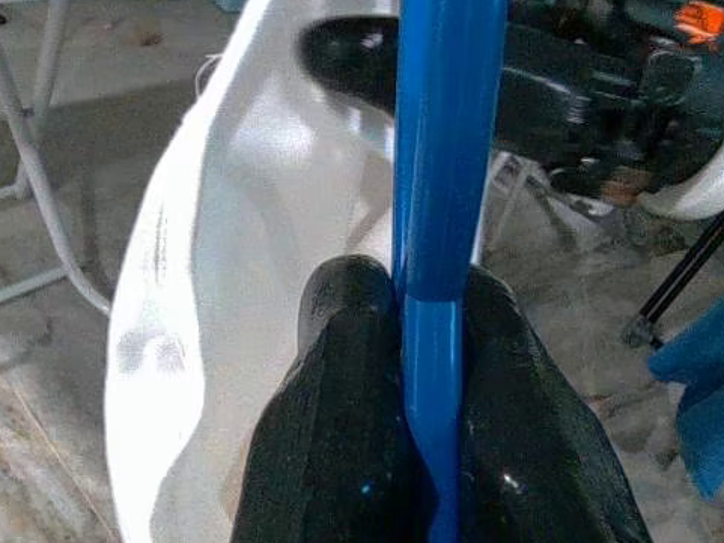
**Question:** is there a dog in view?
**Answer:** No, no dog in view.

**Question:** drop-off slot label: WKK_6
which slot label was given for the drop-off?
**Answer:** The drop-off slot label is WKK_6.

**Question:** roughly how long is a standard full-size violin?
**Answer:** About 60 cm

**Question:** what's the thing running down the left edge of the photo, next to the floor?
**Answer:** It's a light-coloured tubular metal frame, like the legs of a stand or folding furniture.

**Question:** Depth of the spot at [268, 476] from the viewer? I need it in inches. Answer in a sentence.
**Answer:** It's about 2.5 in away.

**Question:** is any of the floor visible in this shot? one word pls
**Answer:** Yes

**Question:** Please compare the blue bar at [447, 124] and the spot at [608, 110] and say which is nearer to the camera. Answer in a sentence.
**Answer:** The blue bar at [447, 124] is nearer.

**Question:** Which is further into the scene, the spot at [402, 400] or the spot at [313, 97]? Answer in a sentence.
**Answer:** The farther one is the spot at [313, 97].

